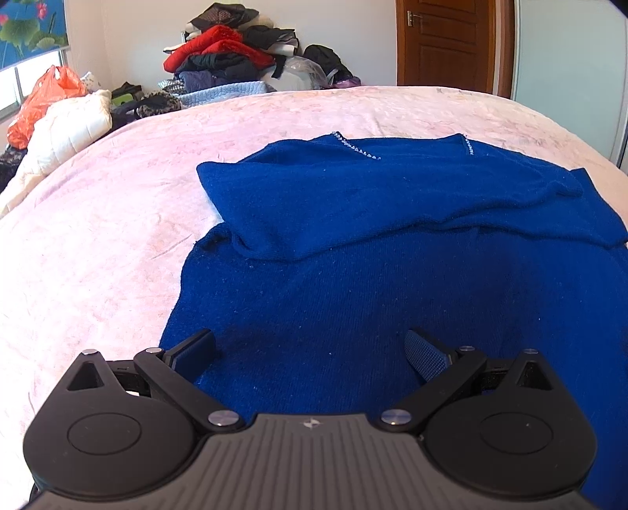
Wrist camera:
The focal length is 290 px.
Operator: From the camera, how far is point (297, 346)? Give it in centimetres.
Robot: approx. 15 centimetres
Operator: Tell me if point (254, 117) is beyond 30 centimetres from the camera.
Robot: yes
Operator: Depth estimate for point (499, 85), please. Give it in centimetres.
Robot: approx. 107 centimetres
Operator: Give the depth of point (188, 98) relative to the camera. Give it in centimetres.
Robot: approx. 90 centimetres
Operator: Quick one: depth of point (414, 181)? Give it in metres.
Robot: approx. 0.25 metres
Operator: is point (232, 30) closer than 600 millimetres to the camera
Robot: no
